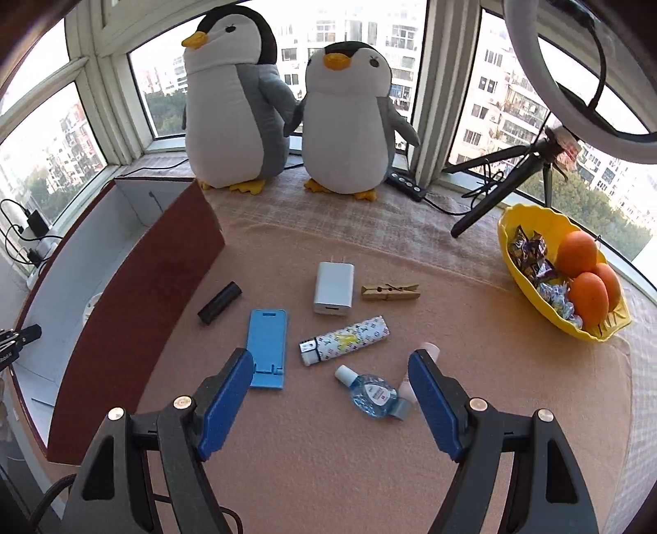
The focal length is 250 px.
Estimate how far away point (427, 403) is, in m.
0.085
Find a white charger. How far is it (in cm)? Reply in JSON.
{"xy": [334, 286], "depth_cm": 24.0}
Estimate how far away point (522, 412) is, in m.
0.182
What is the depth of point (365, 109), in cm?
23.6
